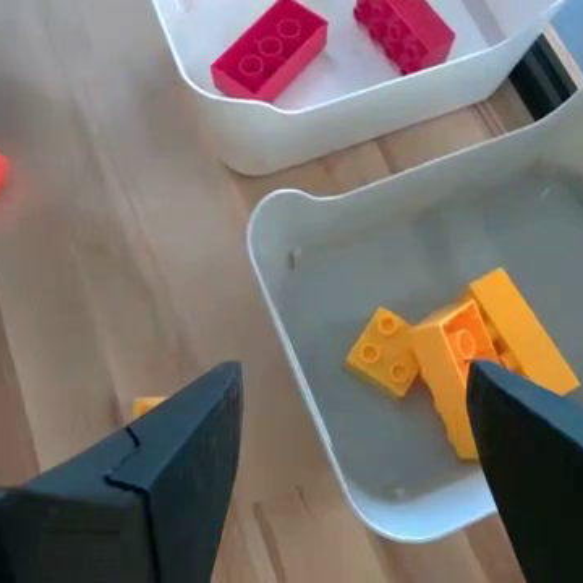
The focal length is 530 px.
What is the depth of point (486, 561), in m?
0.248
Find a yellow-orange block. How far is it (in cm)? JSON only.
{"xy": [530, 355], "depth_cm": 23.7}
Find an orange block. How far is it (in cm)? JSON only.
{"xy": [451, 339], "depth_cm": 23.4}
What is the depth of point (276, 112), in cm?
23.2
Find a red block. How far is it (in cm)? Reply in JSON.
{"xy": [280, 42], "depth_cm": 28.8}
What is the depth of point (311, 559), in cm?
24.5
